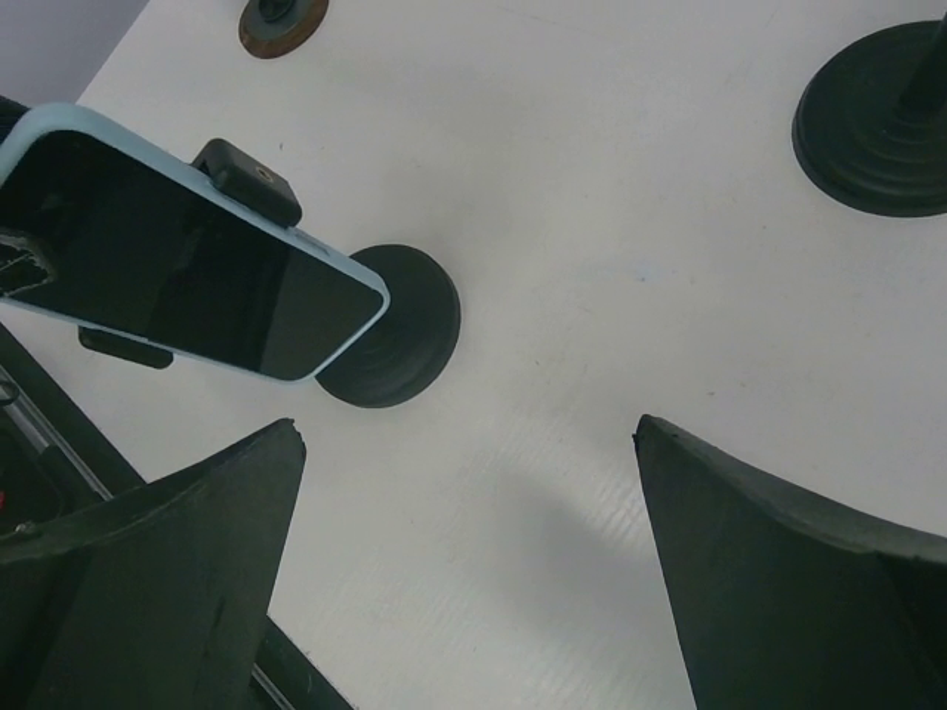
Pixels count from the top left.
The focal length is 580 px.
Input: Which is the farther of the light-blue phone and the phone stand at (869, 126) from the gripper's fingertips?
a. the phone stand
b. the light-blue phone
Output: a.
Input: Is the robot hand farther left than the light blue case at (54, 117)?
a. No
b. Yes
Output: a.
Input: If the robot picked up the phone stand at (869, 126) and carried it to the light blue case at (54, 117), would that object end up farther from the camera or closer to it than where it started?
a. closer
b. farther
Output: a.
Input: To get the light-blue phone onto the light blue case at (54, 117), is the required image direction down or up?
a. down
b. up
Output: b.
